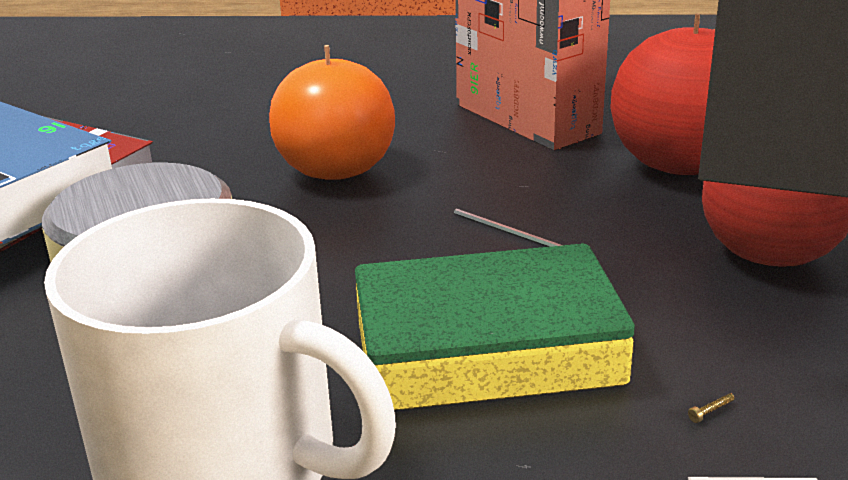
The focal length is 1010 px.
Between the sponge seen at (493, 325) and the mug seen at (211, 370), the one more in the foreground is the mug.
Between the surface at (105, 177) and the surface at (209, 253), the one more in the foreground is the surface at (209, 253).
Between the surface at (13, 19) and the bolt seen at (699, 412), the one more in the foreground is the bolt seen at (699, 412).
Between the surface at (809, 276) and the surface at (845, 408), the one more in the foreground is the surface at (845, 408).
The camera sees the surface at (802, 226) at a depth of 426mm.
